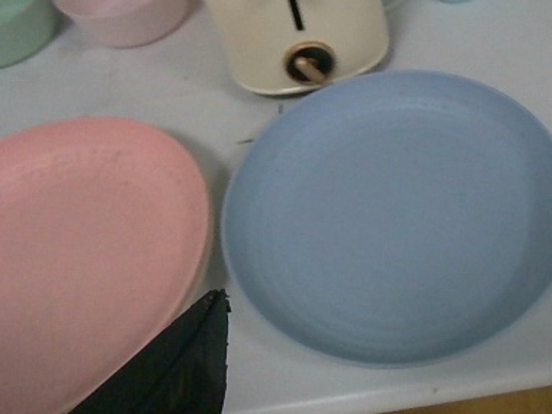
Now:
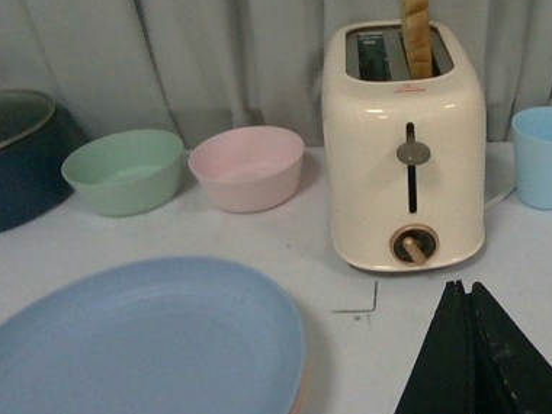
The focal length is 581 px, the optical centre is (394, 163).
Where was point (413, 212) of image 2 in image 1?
[300, 30]
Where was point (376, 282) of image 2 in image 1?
[281, 105]
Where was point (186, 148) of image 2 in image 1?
out of view
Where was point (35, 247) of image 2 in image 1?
out of view
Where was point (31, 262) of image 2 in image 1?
out of view
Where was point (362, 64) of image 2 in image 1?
out of view
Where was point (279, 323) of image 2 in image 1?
[177, 166]
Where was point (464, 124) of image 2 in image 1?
out of view
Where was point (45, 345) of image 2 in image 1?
out of view
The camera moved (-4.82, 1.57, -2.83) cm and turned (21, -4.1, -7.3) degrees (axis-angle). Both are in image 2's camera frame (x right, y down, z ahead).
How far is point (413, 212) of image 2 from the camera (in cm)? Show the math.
Match in image 1: (300, 30)
Lens distortion: small
Without the rotation = (300, 30) rotated by (-21, 4.1, 7.3) degrees = (348, 238)
Parallax in x = 348 − 413 = -65 px
Pixels from centre = 348 − 394 = -46 px
Depth = (focal length × move right − pixels from centre × move ahead) / parallax = (581 × (-4.82) − (-46) × (-2.83)) / (-65) = (-2800.42 − 130.18) / (-65) = -2930.6 / (-65) = 45.1 cm
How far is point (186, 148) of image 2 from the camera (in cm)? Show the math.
Match in image 1: out of view, so can't triangulate
Estimated depth ≈ 68.0 cm
